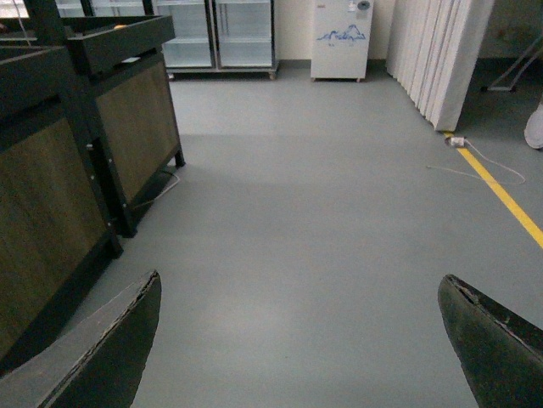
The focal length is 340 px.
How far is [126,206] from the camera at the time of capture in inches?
50.43

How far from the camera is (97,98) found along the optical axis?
1134 mm

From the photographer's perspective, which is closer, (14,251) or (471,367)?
(471,367)

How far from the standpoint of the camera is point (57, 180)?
0.97 m

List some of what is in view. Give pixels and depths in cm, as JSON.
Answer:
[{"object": "dark stand", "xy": [86, 153], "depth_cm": 108.6}]

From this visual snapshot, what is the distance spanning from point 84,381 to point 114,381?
0.45 inches

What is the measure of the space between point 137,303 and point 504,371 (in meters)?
0.09

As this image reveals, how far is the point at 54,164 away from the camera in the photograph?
3.147 ft

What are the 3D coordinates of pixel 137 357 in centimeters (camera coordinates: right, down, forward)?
(-3.4, 3.8, 8.5)

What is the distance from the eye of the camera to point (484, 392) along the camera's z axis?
0.08 metres

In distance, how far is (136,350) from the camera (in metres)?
0.08

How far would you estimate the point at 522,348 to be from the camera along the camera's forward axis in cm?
7.0

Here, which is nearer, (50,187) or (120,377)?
(120,377)

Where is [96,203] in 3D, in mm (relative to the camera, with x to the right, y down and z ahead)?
(-596, -15, 1142)

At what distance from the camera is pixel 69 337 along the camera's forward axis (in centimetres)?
7.0

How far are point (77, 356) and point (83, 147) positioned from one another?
1.18 m

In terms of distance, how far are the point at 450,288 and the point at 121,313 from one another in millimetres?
86

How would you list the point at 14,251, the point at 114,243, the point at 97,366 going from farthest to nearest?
the point at 114,243, the point at 14,251, the point at 97,366
